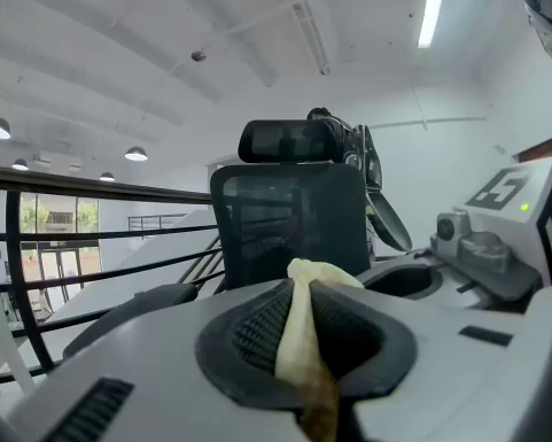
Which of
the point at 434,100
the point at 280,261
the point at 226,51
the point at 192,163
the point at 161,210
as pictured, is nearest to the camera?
the point at 280,261

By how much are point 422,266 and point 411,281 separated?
0.017m

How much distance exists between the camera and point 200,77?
2.749 meters

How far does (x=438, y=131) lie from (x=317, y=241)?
303.3 centimetres

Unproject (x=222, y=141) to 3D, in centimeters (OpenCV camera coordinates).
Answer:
(-127.0, -176.8, 364.4)

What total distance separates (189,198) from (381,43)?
11.386 feet

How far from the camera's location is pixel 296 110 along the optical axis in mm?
2762

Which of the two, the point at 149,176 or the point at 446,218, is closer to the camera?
the point at 446,218

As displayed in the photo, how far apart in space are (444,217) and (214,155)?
4316 millimetres

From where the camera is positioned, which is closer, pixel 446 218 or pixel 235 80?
pixel 446 218

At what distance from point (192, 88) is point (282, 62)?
209.0 cm

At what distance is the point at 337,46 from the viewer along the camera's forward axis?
1831 mm

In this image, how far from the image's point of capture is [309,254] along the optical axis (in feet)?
1.677

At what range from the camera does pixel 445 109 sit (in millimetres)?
1615

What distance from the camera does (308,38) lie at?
1.671 metres

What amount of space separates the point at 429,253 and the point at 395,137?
293.5cm

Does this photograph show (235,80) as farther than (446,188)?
Yes

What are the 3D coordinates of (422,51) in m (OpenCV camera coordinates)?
(2.369, -2.732, 1.386)

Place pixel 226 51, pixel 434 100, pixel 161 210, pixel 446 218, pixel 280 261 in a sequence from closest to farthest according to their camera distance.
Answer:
pixel 446 218
pixel 280 261
pixel 434 100
pixel 226 51
pixel 161 210

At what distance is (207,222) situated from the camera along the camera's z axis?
2969 mm

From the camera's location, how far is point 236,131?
11.216 feet

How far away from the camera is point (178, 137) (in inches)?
171.29

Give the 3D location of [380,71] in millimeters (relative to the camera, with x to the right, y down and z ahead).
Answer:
(1751, -2527, 1963)
